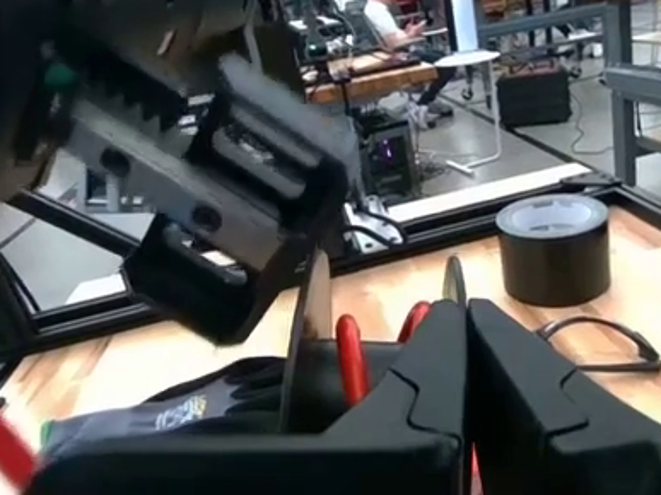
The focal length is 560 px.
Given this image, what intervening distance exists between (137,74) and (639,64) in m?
2.10

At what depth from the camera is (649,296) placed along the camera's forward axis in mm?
467

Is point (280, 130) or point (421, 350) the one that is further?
point (280, 130)

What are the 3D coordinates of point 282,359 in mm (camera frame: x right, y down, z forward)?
(-39, 96, 490)

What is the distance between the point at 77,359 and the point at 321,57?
1.91 m

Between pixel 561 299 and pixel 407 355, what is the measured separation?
45.7 cm

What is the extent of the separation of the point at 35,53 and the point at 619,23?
2.16 metres

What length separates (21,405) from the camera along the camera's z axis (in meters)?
0.57

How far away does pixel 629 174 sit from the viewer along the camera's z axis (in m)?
1.93

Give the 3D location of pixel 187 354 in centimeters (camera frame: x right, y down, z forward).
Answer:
(-14.1, 10.7, 58.6)

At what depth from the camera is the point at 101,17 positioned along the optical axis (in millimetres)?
119

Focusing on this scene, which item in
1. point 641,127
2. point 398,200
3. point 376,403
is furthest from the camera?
point 398,200

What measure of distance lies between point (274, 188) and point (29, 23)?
0.05 meters

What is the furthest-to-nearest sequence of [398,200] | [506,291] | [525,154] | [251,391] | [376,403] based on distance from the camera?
1. [525,154]
2. [398,200]
3. [506,291]
4. [251,391]
5. [376,403]

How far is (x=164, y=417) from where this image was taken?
1.541 feet

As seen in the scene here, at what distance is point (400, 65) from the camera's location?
2162 millimetres

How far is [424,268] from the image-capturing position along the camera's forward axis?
627 millimetres

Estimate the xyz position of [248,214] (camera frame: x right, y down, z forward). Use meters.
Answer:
(-0.017, -0.007, 0.123)

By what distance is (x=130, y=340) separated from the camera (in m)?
0.64

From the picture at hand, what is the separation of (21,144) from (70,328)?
61.0 cm

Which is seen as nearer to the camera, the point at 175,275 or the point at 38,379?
the point at 175,275

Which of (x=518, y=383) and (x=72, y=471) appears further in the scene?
(x=518, y=383)

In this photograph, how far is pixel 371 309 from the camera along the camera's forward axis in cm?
57.4
